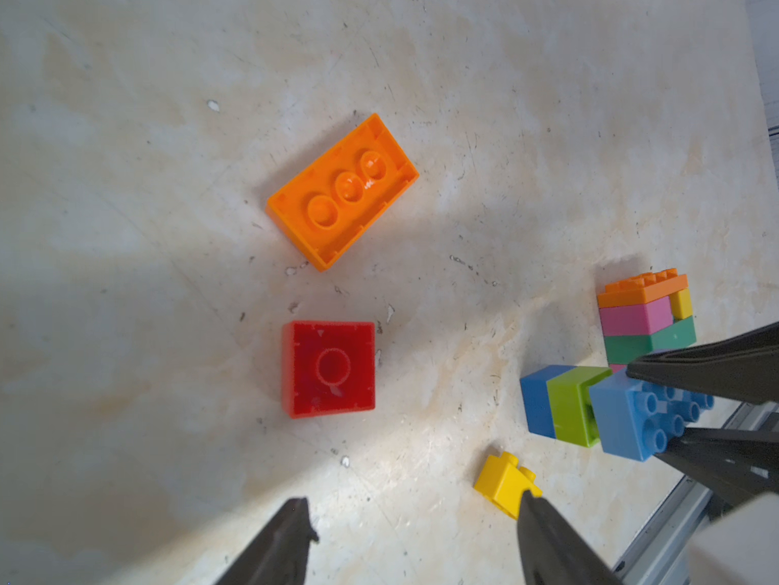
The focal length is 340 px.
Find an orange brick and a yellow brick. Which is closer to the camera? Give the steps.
Orange brick: pixel (339, 196), depth ≈ 13.8 cm
Yellow brick: pixel (505, 481), depth ≈ 17.1 cm
Compare the depths: 13.8 < 17.1
Closer: orange brick
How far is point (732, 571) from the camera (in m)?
0.064
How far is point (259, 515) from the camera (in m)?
0.129
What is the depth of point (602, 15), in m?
0.266
